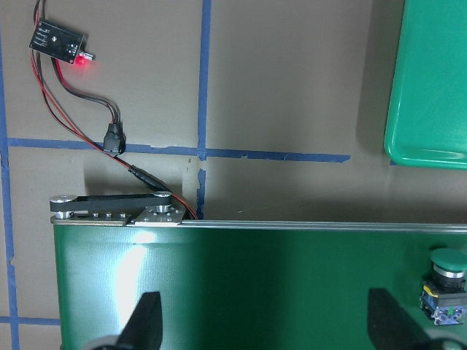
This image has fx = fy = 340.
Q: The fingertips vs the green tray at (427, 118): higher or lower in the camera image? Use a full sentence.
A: The fingertips are lower in the camera image.
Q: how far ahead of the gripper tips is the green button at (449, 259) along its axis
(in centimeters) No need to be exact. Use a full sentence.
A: In the pointing direction, the distance still to close between the jaws and the green button at (449, 259) is 19 cm.
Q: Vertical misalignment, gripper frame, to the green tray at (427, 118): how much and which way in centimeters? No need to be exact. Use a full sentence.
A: Viewed through the wrist-mounted camera, the green tray at (427, 118) is displaced vertically from the gripper's boresight by 10 cm up.
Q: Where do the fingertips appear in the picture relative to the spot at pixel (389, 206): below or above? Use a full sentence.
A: In the picture, the fingertips are below the spot at pixel (389, 206).
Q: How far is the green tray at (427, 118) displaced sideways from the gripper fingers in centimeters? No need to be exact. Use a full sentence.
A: To line the gripper up with the green tray at (427, 118), it needs to move 22 cm right.
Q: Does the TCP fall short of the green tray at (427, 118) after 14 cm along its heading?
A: Yes
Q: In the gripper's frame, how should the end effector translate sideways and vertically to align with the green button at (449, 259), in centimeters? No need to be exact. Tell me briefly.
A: The gripper should go 21 cm right and 5 cm down.
